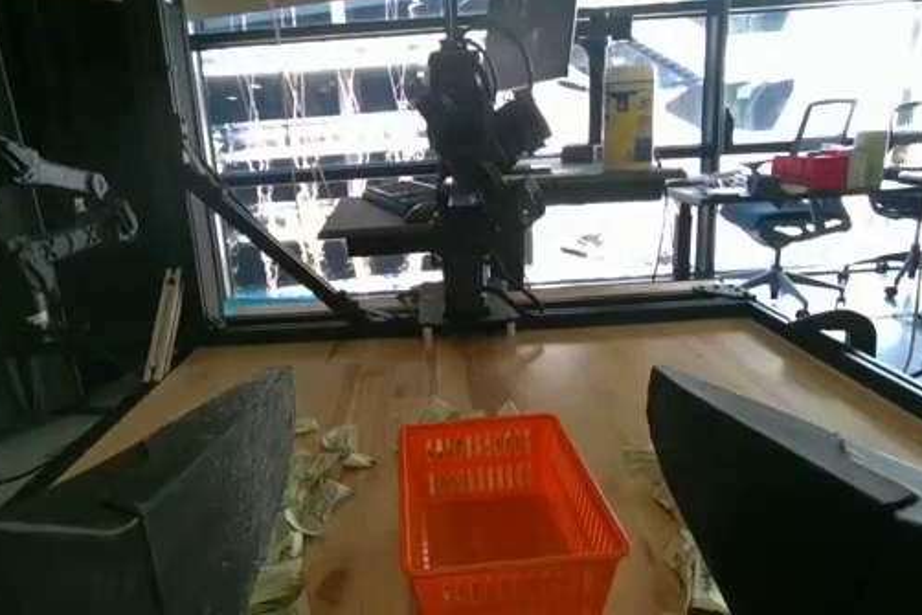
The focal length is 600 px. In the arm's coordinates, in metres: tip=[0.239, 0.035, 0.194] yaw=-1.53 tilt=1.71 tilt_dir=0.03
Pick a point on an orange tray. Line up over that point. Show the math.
Orange tray: pixel (513, 535)
Where the gripper would land: below the image
Error right in the image ≈ 0.034 m
Error up in the image ≈ 0.237 m
Image right, in the arm's axes = (cos(yaw), sin(yaw)) = (cos(-1.53), sin(-1.53)) = (0.041, -0.999)
Image up, in the arm's axes = (-sin(yaw), cos(yaw)) = (0.999, 0.041)
Move = error right × image right + error up × image up = 0.034 × (0.041, -0.999) + 0.237 × (0.999, 0.041) = (0.238, -0.024) m
New position = tip + move = (0.239, 0.035) + (0.238, -0.024) = (0.477, 0.011) m
Length of the move = √(0.238² + (-0.024)²) = 0.239 m
Lined up before moving (within 0.02 m)? 0.239 ≥ 0.02, so no
